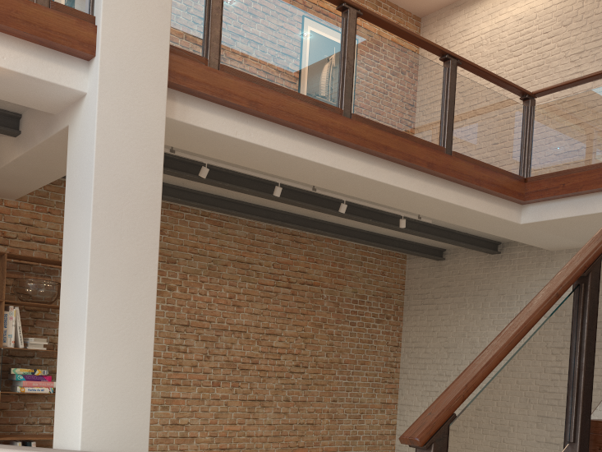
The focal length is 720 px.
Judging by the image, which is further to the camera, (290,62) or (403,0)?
(403,0)

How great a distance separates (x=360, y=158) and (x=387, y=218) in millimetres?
2083

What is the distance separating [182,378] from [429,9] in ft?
20.6

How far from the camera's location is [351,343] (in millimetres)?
9547

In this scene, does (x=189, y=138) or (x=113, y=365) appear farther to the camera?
(x=189, y=138)

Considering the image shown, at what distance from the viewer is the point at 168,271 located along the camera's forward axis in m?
8.01

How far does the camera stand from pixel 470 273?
9.44 metres

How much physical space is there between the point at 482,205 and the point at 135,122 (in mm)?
3581

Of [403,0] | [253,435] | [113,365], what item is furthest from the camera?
[403,0]

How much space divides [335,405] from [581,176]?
429cm

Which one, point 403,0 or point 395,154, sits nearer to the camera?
point 395,154

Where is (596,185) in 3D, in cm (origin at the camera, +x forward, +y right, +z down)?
(661, 265, -35)

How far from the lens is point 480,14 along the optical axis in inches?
401

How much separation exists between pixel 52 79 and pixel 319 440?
599 cm

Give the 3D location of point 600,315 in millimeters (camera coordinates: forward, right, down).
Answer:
(3404, 1438, 421)

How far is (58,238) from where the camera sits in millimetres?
7313

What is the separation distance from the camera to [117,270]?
14.5ft

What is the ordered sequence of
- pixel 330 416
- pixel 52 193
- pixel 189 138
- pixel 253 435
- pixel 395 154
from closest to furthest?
pixel 189 138, pixel 395 154, pixel 52 193, pixel 253 435, pixel 330 416

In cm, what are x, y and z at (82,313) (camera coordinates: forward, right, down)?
(429, -130, 52)

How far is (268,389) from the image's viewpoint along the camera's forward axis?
8.62 meters

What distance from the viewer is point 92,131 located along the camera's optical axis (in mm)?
4495

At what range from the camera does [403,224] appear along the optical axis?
23.6 feet

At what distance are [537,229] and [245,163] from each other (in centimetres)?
332
